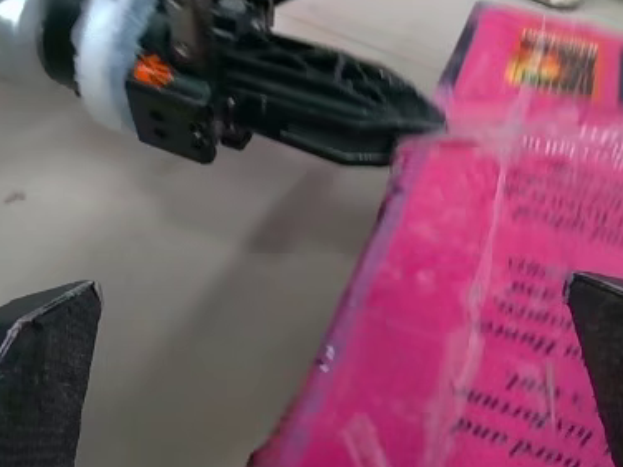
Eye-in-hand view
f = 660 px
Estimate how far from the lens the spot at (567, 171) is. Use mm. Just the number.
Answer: 213
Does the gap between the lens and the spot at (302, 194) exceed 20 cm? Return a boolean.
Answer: True
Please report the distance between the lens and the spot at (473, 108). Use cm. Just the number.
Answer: 23.1
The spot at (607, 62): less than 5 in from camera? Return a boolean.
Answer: False
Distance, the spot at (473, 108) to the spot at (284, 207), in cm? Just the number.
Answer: 9.1
